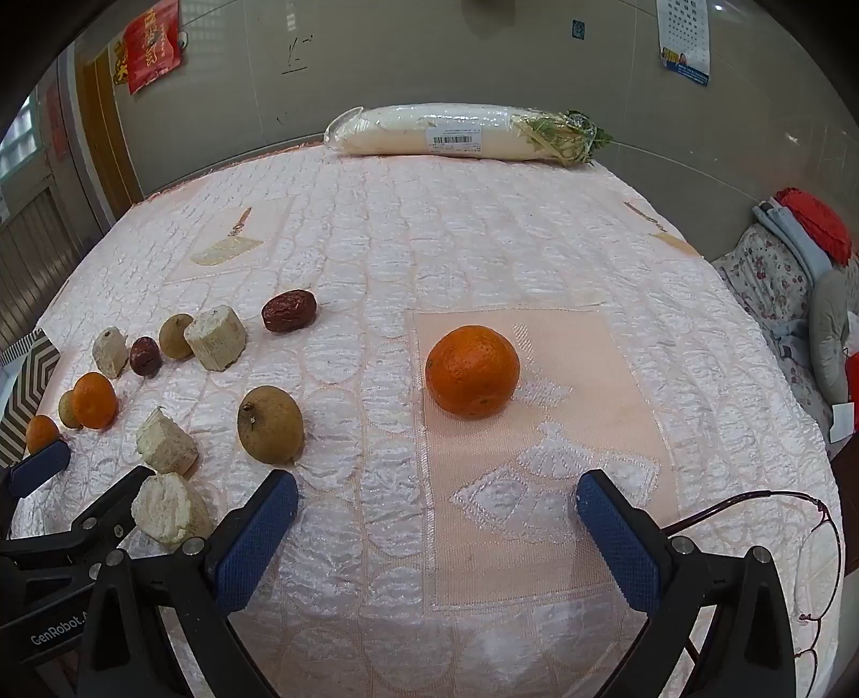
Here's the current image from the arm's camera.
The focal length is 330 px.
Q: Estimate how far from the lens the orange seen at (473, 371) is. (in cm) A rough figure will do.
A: It's 11 cm away.
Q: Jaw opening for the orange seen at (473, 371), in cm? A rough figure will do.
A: About 3 cm across.
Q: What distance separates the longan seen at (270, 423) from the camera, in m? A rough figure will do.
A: About 0.10 m.
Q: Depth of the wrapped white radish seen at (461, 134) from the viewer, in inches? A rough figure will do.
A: The depth is 11 in.
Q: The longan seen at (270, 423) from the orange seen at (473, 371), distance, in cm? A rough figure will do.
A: Just about 7 cm.
